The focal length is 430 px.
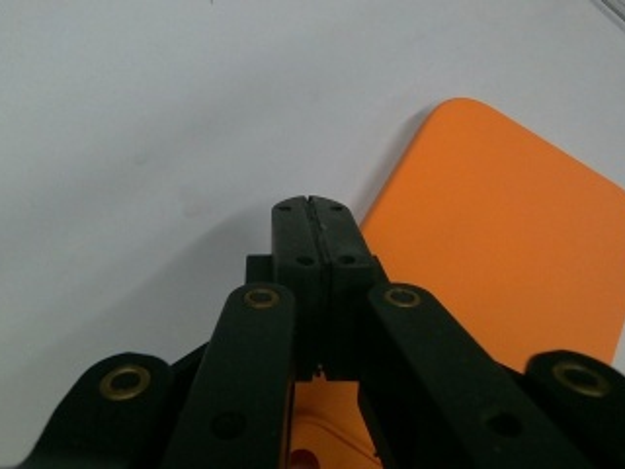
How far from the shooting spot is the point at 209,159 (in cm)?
12.6

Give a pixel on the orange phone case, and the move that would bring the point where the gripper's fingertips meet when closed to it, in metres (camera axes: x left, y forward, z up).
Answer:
(510, 243), offset (-0.054, 0.010, 0.000)

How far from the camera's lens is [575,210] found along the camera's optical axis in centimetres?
13.3

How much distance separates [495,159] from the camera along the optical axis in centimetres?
13.2

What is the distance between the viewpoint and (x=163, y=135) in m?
0.125

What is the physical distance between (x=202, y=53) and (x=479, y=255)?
0.347 ft

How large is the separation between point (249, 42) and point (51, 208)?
0.083m

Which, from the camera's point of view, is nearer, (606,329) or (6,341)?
(6,341)

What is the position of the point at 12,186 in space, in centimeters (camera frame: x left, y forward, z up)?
(8.3, 11.1, 1.3)

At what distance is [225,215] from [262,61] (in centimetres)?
5.7

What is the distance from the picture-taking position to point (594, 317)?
0.121 m

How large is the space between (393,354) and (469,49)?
13.9cm

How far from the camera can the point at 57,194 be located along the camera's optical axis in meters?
0.113

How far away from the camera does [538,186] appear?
0.132 meters

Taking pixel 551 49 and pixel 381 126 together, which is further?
pixel 551 49

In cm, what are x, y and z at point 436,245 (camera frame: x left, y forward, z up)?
(-3.3, 11.6, -0.3)

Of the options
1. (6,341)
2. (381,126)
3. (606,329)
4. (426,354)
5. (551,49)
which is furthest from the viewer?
(551,49)

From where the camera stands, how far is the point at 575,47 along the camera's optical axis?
17.2 centimetres
